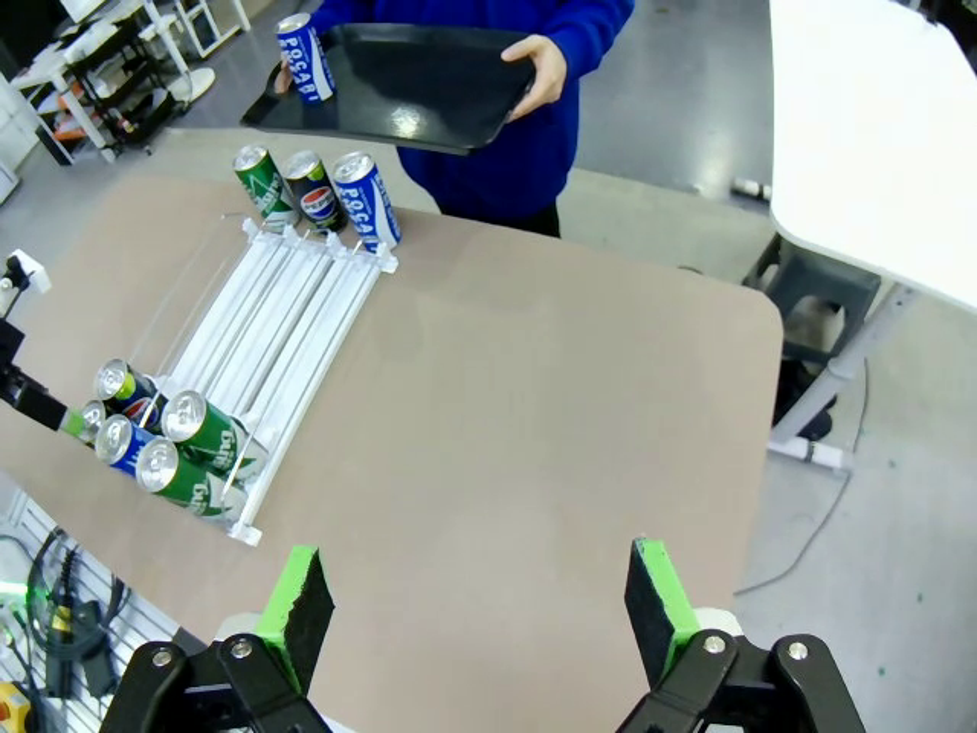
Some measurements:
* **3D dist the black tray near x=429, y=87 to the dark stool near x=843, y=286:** 111 cm
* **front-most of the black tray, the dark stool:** the black tray
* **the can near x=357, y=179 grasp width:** 5 cm
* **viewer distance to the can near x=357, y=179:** 58 cm
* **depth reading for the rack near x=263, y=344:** 64 cm
